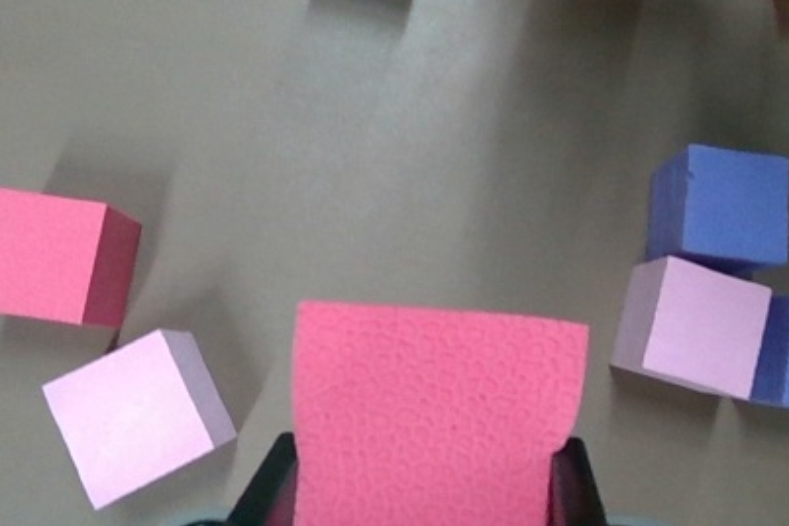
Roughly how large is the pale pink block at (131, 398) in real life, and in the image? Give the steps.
Physical size ≈ 6.3 cm
Edges: (109, 353), (168, 473)
Apparent size = √((168 - 109)² + (473 - 353)²) = 134 px
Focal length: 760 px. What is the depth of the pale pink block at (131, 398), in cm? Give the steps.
Depth = focal length · physical size / apparent size = 760 · 6.3 / 134 = 35.7 cm
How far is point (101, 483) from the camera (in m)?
0.351
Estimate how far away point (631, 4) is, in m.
0.487
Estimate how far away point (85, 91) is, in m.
0.440
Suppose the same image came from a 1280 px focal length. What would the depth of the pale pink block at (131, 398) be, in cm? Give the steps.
Depth = focal length · physical size / apparent size = 1280 · 6.3 / 134 = 60.2 cm
